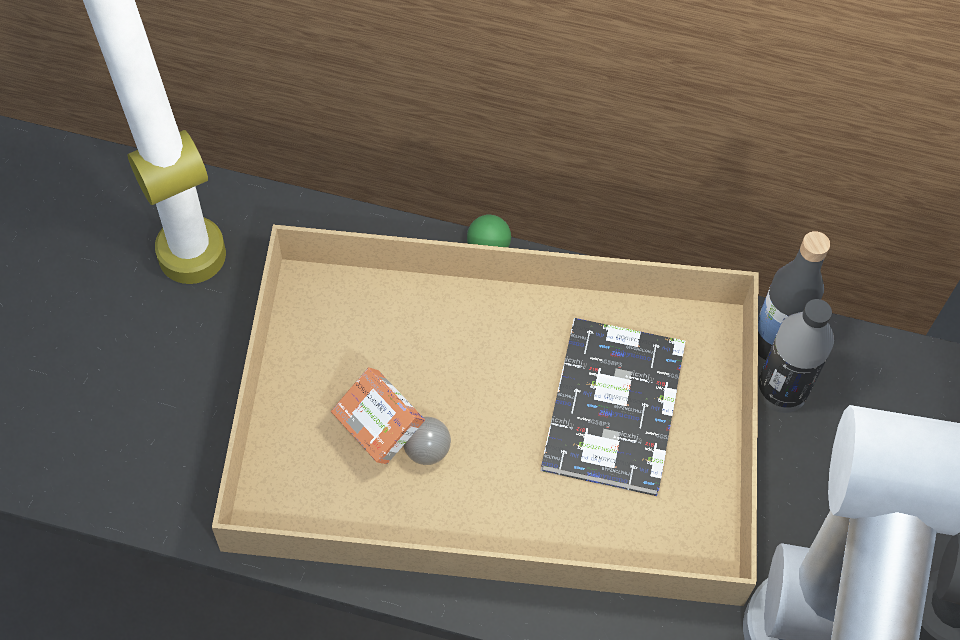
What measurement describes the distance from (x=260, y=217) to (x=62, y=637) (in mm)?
979

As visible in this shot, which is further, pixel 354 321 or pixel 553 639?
pixel 354 321

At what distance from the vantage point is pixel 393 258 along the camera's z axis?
183.0 centimetres

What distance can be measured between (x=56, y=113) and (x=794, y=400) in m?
1.498

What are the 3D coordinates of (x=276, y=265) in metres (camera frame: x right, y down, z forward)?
(-0.255, -0.068, 1.821)

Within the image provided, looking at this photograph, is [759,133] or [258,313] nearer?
[258,313]

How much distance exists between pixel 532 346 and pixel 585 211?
67.3cm

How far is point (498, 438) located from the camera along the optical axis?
1744 mm

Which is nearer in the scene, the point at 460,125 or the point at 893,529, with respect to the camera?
the point at 893,529

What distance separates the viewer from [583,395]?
1756 mm

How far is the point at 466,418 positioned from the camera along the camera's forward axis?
1756 mm

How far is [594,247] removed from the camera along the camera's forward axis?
8.270ft

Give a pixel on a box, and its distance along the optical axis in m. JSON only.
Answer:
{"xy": [377, 415], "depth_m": 1.681}

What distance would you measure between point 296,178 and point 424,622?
114.7 cm

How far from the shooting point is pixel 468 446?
1738 mm

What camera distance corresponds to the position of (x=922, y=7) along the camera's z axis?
184.9 centimetres

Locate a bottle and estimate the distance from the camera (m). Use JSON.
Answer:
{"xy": [792, 289], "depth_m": 1.675}

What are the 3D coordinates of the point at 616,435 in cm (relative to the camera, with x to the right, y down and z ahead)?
(16.2, 13.7, 173.1)

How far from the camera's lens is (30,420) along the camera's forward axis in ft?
5.718
